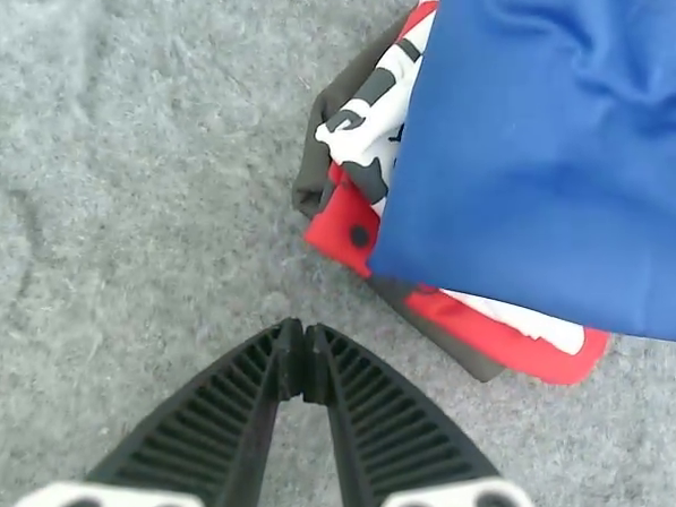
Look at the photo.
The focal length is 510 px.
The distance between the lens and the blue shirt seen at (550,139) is 20 centimeters.
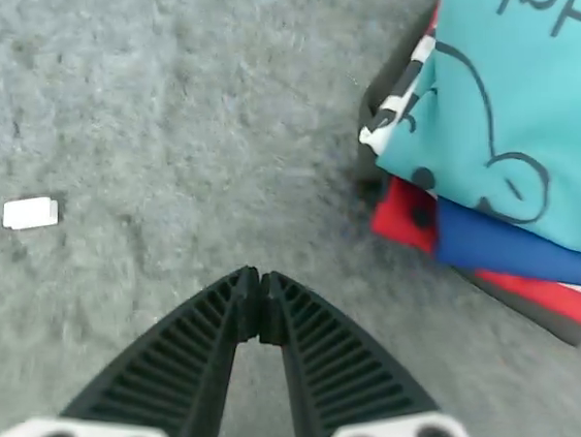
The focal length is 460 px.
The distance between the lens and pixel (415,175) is 18 centimeters.
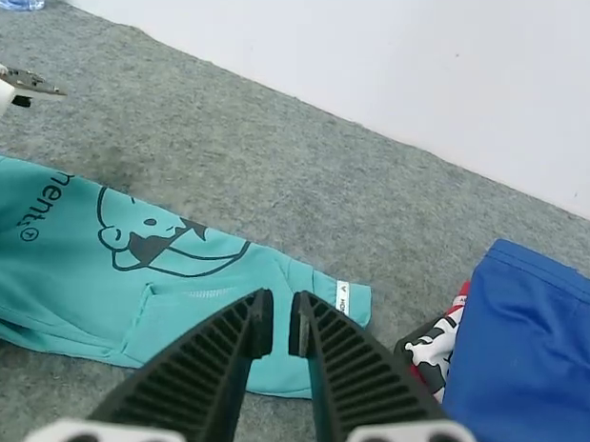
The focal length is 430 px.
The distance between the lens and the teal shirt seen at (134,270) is 33 centimeters.
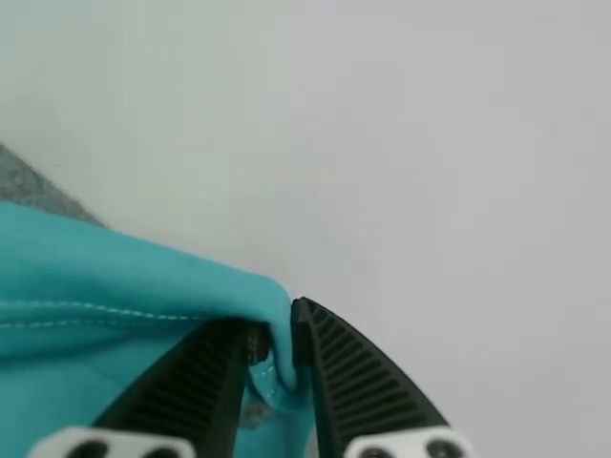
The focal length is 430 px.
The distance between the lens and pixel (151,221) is 35 centimeters.
